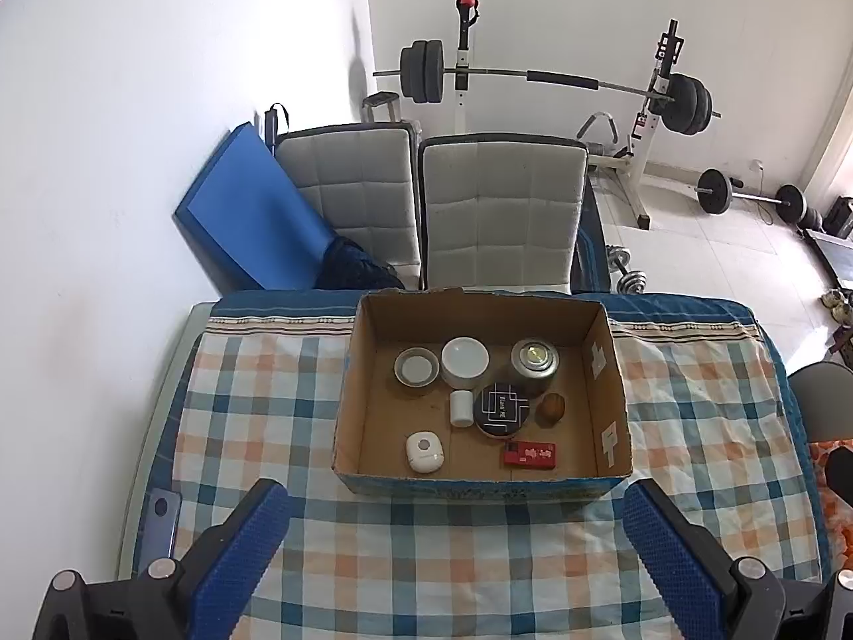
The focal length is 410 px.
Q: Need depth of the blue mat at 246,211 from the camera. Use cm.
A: ~73.1 centimeters
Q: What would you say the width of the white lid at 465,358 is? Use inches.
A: ~2.6 inches
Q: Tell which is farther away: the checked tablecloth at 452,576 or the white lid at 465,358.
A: the white lid
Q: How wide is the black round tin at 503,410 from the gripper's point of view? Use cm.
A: ~6.8 centimeters
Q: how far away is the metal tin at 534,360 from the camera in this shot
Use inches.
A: ~20.7 inches
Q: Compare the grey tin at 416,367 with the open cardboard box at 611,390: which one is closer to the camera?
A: the open cardboard box
